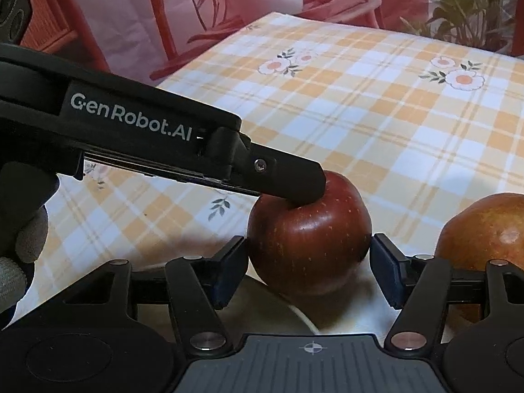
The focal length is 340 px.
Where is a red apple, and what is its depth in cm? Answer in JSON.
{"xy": [305, 251], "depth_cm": 12.3}
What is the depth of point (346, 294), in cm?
17.9
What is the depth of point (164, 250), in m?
0.23
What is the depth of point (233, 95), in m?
0.36
